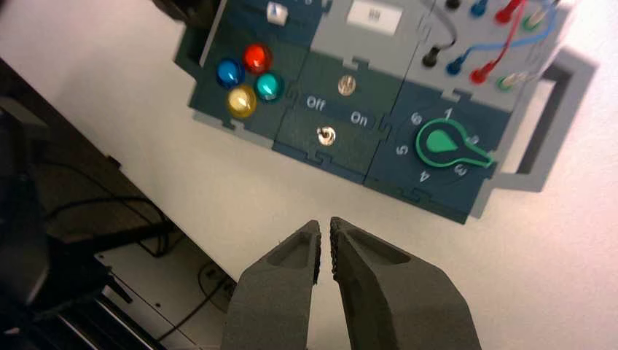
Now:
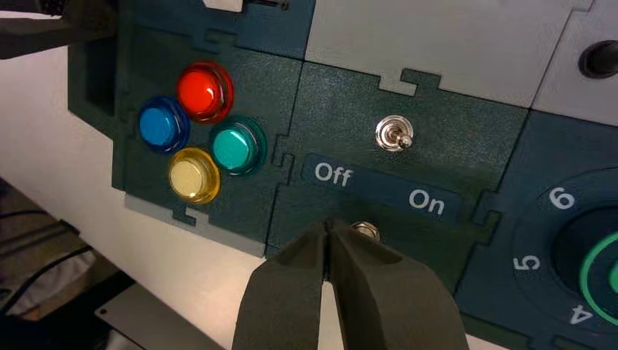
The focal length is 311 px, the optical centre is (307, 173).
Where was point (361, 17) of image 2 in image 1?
[337, 33]
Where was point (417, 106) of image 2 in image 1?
[357, 74]
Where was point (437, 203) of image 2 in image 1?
[364, 119]
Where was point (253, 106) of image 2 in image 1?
[281, 67]
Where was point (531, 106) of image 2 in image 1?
[404, 78]
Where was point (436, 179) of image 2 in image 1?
[363, 108]
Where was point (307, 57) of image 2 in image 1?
[311, 47]
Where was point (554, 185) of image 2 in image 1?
[413, 112]
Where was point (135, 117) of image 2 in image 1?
[214, 66]
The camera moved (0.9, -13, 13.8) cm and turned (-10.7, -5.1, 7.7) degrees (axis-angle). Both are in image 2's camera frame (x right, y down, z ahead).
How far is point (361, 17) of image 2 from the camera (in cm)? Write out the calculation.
Same point in image 1: (337, 33)
Lens distortion: small
With the camera's turn undone = (337, 33) rotated by (10.7, 5.1, -7.7) degrees = (345, -51)
Parallax in y = -51 - 17 = -68 px
Pixels from centre = -51 - 173 = -224 px
Depth = (focal length · move down - pixels from centre · move ahead) / parallax = (311 · (-13) - (-224) · 13.8) / (-68) = (-4043 - (-3091.2)) / (-68) = -951.8 / (-68) = 14.0 cm
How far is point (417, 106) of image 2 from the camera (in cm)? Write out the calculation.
Same point in image 1: (357, 74)
Lens distortion: small
With the camera's turn undone = (357, 74) rotated by (10.7, 5.1, -7.7) degrees = (372, -6)
Parallax in y = -6 - 106 = -112 px
Pixels from centre = -6 - 173 = -179 px
Depth = (focal length · move down - pixels from centre · move ahead) / parallax = (311 · (-13) - (-179) · 13.8) / (-112) = (-4043 - (-2470.2)) / (-112) = -1572.8 / (-112) = 14.0 cm
